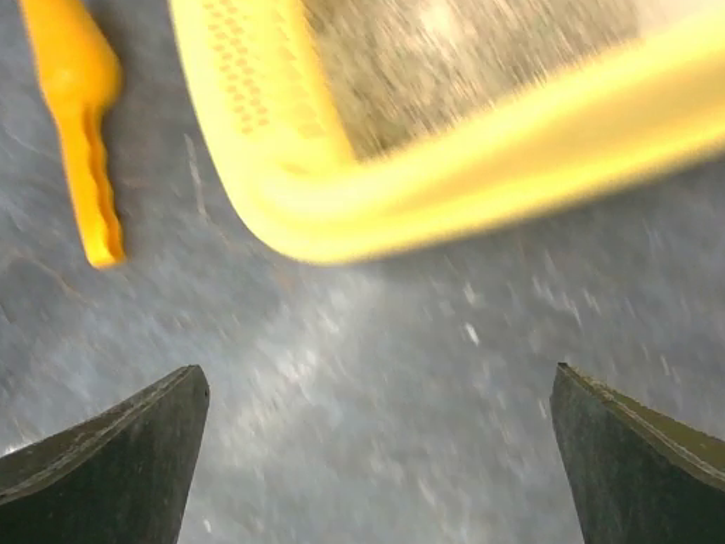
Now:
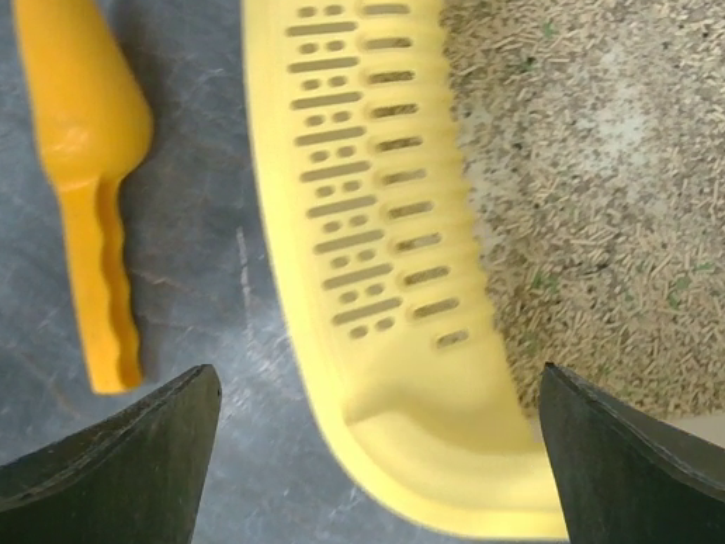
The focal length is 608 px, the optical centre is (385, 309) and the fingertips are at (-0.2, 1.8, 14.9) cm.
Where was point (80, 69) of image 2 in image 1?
[66, 28]
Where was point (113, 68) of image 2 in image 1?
[89, 27]
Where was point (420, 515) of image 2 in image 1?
[301, 251]
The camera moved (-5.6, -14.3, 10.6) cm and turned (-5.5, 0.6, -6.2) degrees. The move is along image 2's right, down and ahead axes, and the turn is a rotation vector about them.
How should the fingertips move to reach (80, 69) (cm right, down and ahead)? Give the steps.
Match in image 1: (66, 28)
Lens distortion: small
With the camera's turn undone = (66, 28) rotated by (5.5, -0.6, 6.2) degrees = (78, -84)
Parallax in y = -84 - 69 = -153 px
Pixels from centre = -84 - 309 = -393 px
Depth = (focal length * move down - pixels from centre * move ahead) / parallax = (608 * (-14.3) - (-393) * 10.6) / (-153) = (-8694.4 - (-4165.8)) / (-153) = -4528.6 / (-153) = 29.6 cm
Right of the camera: about -15.1 cm
Down from the camera: about -11.8 cm
Offset = (right, down, depth) - fingertips = (-15.1, -11.8, 29.6) - (-0.2, 1.8, 14.9) = (-14.9, -13.6, 14.7) cm
Between the fingers? no
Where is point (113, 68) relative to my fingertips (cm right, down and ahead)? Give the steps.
Match in image 1: (89, 27)
Lens distortion: small
With the camera's turn undone = (89, 27) rotated by (5.5, -0.6, 6.2) degrees = (102, -82)
Parallax in y = -82 - 68 = -150 px
Pixels from centre = -82 - 309 = -391 px
Depth = (focal length * move down - pixels from centre * move ahead) / parallax = (608 * (-14.3) - (-391) * 10.6) / (-150) = (-8694.4 - (-4144.6)) / (-150) = -4549.8 / (-150) = 30.3 cm
Right of the camera: about -13.7 cm
Down from the camera: about -12.1 cm
Offset = (right, down, depth) - fingertips = (-13.7, -12.1, 30.3) - (-0.2, 1.8, 14.9) = (-13.5, -13.9, 15.4) cm
Between the fingers? no
